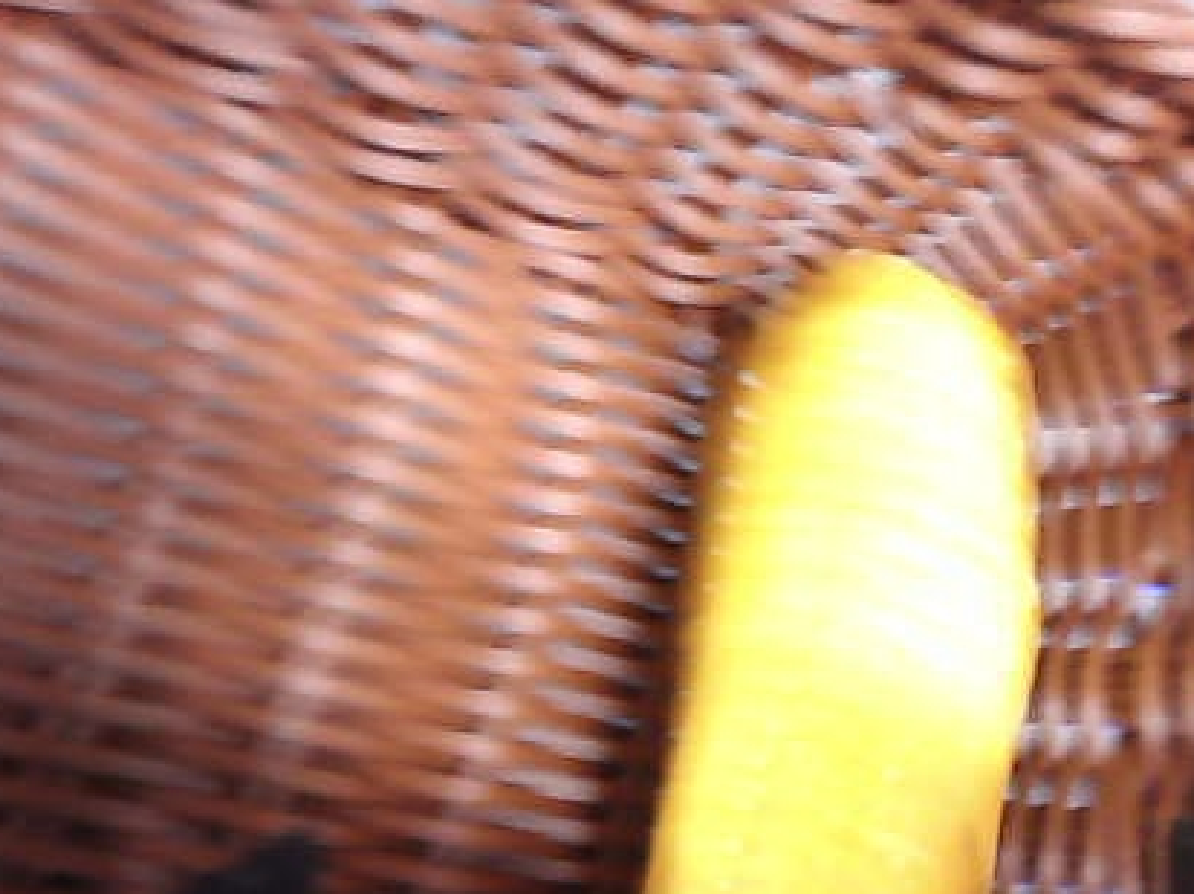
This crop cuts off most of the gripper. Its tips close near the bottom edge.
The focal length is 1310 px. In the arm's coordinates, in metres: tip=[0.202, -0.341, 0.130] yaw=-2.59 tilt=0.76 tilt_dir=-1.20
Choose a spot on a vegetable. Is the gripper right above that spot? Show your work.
Vegetable: pixel (854, 776)
Where the gripper would land: (741, 870)
Gap right in the image ≈ 0.010 m
Gap up in the image ≈ 0.008 m
Image right, in the arm's axes = (cos(yaw), sin(yaw)) = (cos(-2.59), sin(-2.59)) = (-0.852, -0.524)
Image up, in the arm's axes = (-sin(yaw), cos(yaw)) = (0.524, -0.852)
Move = gap right × image right + gap up × image up = 0.010 × (-0.852, -0.524) + 0.008 × (0.524, -0.852) = (-0.004, -0.012) m
Target = tip + move = (0.202, -0.341) + (-0.004, -0.012) = (0.198, -0.353) m
Length of the move = √((-0.004)² + (-0.012)²) = 0.013 m
Lined up (within 0.02 m)? 0.013 < 0.02, so yes
